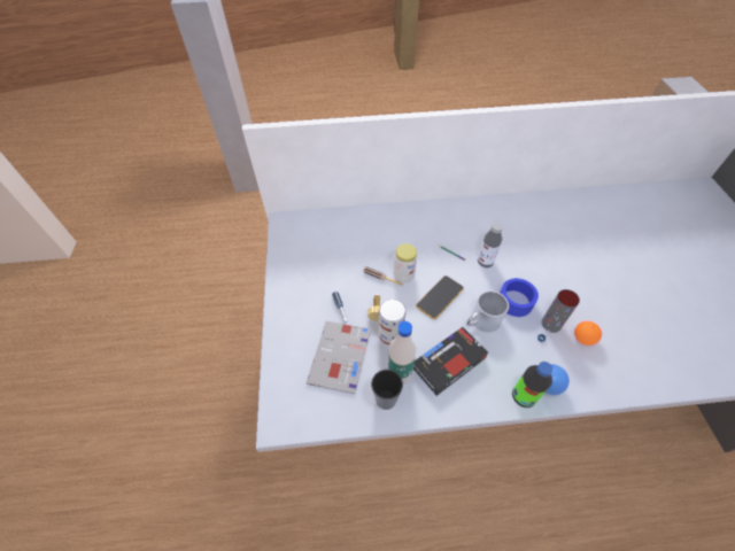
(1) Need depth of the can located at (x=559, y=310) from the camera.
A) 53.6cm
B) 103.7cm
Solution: B) 103.7cm
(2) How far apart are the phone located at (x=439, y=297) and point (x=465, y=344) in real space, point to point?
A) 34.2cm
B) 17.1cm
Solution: B) 17.1cm
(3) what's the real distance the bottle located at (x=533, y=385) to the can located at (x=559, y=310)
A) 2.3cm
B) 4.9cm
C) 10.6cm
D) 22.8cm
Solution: D) 22.8cm
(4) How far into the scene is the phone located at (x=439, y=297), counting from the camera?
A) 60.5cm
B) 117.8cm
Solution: B) 117.8cm
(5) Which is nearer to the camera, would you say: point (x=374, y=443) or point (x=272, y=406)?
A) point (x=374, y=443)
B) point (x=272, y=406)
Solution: B) point (x=272, y=406)
